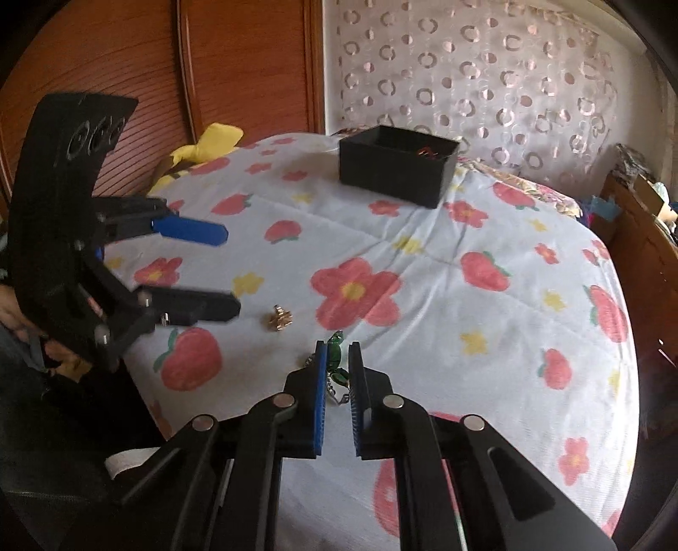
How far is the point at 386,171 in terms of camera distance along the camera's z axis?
0.876ft

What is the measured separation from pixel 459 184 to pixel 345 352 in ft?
0.99

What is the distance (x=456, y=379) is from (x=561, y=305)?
142 mm

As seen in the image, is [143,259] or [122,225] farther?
[143,259]

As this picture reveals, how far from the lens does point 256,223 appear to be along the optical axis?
0.25 metres

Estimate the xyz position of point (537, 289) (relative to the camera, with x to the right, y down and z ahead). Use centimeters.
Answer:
(18.0, 0.3, 18.5)

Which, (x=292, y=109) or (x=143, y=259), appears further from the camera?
(x=292, y=109)

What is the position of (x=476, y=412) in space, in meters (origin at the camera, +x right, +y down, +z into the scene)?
(0.080, 0.073, 0.122)

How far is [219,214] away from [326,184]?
0.444 feet

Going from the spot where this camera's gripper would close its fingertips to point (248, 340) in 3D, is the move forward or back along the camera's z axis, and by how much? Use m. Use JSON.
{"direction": "forward", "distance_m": 0.030}

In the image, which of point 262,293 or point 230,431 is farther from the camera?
point 262,293

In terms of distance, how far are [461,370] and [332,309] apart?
0.310 ft

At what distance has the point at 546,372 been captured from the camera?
5.19 inches

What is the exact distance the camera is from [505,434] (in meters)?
0.11

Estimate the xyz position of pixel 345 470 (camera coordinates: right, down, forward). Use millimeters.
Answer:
(4, 91, 105)

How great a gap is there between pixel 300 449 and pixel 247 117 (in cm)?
116.9

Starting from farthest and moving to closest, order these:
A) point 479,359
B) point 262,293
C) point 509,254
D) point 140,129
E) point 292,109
point 292,109 → point 140,129 → point 509,254 → point 262,293 → point 479,359

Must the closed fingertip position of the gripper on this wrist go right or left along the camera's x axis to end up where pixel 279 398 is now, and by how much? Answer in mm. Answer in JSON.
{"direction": "left", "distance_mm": 20}

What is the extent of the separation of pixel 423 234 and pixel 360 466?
0.663ft

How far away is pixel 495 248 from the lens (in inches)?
8.79

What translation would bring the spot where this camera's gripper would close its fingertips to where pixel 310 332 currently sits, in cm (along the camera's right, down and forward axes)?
(-1.8, -0.7, 3.4)

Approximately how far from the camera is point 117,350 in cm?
7.3

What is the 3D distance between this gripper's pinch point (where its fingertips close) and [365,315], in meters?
0.05

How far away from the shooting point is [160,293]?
98 mm

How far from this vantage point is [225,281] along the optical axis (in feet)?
0.64

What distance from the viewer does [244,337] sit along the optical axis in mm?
160

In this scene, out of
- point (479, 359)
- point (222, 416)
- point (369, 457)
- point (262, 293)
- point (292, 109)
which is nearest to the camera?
point (369, 457)
